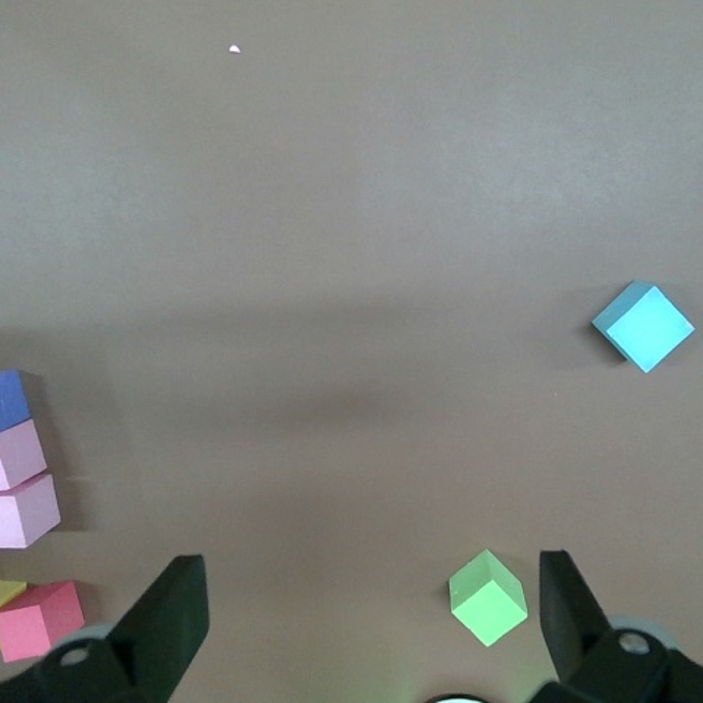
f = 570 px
In the wrist camera view, aligning the jaws with the light blue block seen at column 640, row 322 takes a move of 23 cm to the right and 5 cm up.
The approach depth from the fingertips to the light blue block seen at column 640, row 322 is about 37 cm.
